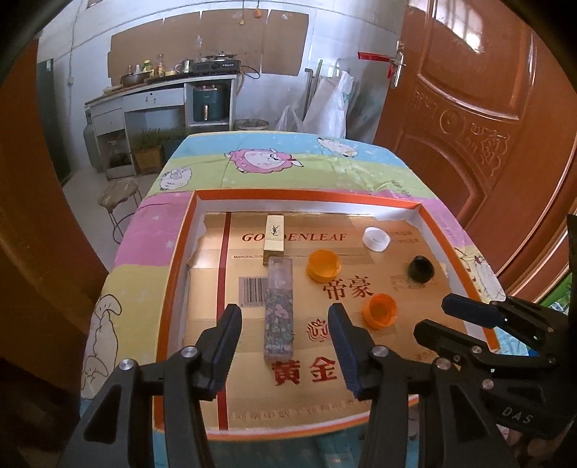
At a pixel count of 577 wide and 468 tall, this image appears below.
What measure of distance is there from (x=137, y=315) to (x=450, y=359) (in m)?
0.232

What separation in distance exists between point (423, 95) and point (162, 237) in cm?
94.1

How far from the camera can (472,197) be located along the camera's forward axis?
478 mm

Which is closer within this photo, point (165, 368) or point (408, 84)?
point (165, 368)

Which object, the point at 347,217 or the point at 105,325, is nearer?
the point at 105,325

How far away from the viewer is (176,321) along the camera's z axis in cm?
14.9

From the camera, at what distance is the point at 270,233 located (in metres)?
0.206

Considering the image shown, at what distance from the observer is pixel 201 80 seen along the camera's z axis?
3.348 ft

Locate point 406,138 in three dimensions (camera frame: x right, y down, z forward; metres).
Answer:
(0.493, -0.467, 0.729)

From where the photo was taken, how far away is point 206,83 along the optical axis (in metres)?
1.145

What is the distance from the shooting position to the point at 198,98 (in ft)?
3.978

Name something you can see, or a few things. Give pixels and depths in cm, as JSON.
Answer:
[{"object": "floral box", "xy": [278, 310], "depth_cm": 15.4}, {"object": "gold box", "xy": [275, 239], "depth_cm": 20.0}, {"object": "cardboard-lined tray", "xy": [170, 324], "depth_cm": 13.8}]

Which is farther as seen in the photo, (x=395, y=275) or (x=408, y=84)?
(x=408, y=84)

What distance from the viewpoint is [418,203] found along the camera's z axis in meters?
0.271

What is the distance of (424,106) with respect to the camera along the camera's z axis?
0.579 metres

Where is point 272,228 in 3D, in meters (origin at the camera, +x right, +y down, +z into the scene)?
(-0.014, -0.022, 0.212)

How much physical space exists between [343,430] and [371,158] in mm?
503

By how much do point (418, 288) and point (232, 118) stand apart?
1.559 m
